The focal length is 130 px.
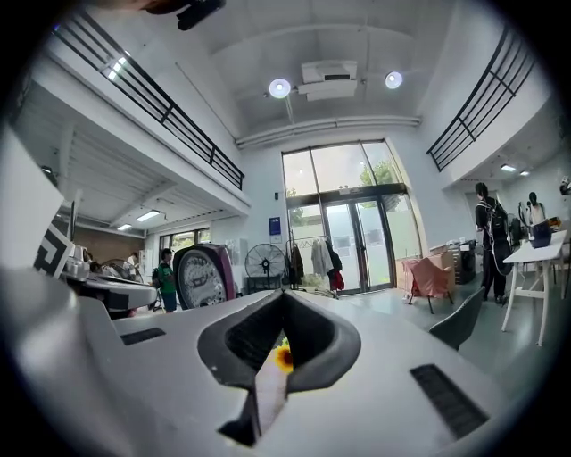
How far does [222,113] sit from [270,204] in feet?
9.291

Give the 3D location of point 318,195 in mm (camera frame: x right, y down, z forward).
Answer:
(896, -819, 3505)

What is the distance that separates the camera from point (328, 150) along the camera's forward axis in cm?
378.1

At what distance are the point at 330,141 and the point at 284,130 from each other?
1.484 meters

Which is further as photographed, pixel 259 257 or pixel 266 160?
pixel 266 160

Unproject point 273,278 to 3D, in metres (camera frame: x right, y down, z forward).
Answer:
(-0.280, 1.206, 3.036)

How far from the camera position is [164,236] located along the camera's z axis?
4604mm

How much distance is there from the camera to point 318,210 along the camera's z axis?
11.380ft

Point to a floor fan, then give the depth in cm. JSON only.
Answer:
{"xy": [267, 264], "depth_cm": 253.4}

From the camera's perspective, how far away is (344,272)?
301.9 cm

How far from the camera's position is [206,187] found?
2.119 meters

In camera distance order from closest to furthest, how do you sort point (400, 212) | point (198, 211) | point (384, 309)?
point (384, 309), point (400, 212), point (198, 211)

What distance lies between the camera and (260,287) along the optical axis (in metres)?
3.021

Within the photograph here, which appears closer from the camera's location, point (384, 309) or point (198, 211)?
point (384, 309)

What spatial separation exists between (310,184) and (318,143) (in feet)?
4.860

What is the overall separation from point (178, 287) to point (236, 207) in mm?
2884

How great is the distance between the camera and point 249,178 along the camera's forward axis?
3849 mm

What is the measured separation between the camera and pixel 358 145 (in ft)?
11.871
